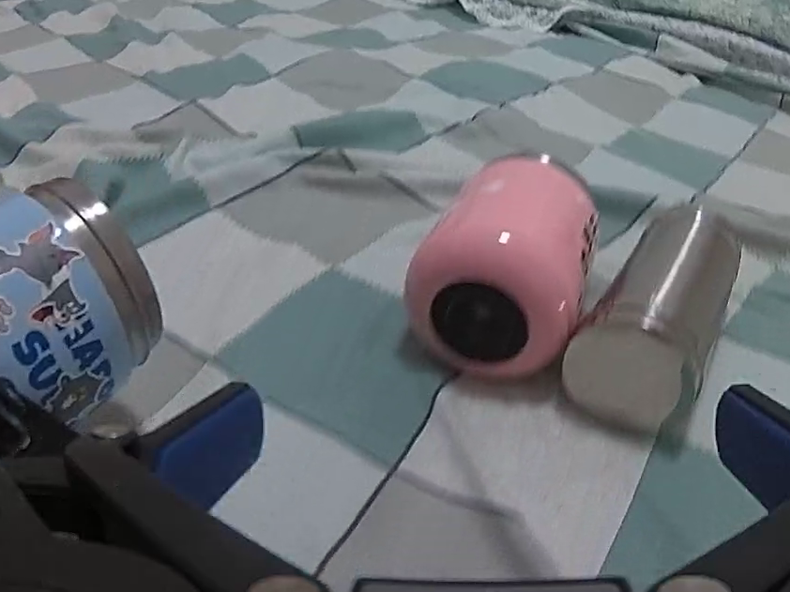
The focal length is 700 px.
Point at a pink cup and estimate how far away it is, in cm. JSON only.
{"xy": [493, 291], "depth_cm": 30.0}
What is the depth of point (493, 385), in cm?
32.1
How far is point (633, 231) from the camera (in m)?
0.473
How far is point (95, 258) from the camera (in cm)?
19.7
